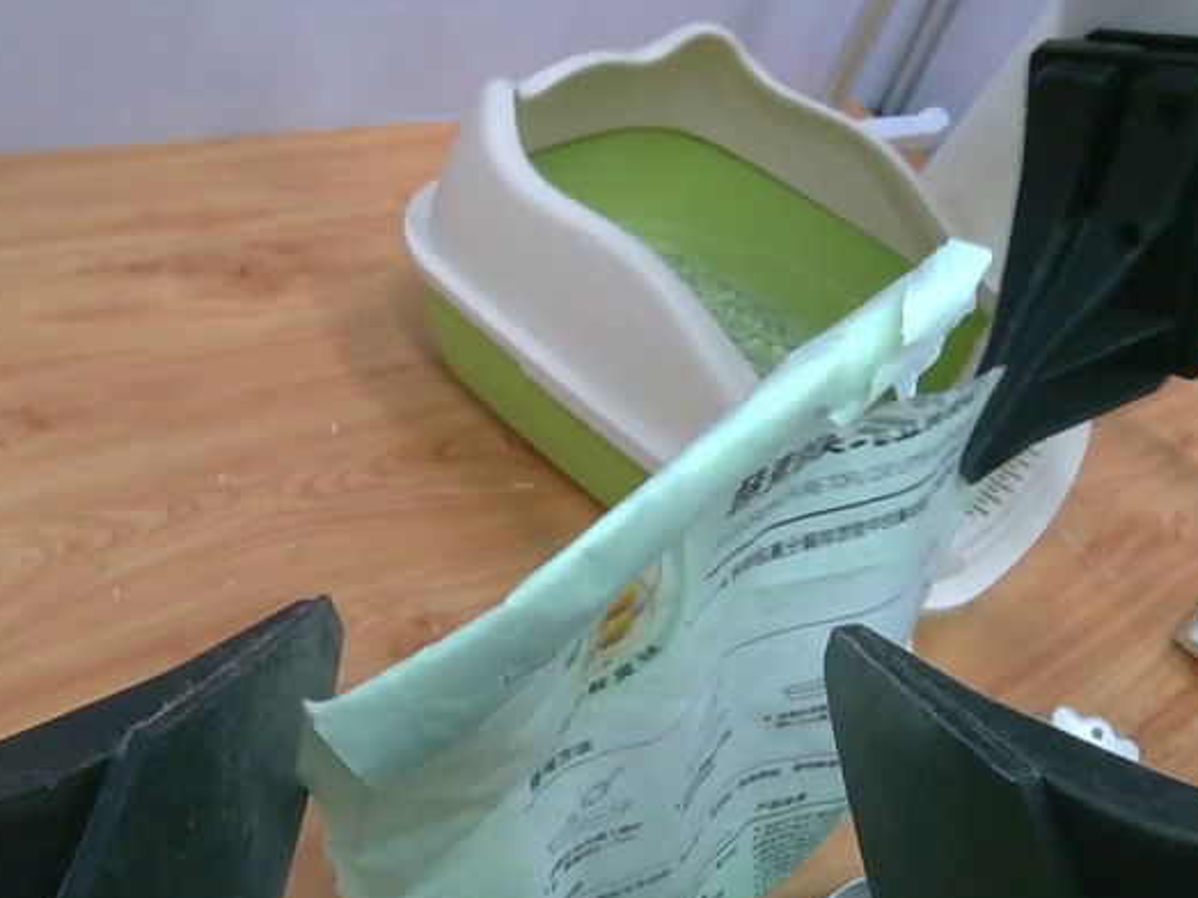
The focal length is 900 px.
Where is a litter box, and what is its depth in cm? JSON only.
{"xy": [679, 202], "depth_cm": 63.0}
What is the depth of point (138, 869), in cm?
8.5
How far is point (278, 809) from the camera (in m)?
0.12
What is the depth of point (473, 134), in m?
0.42
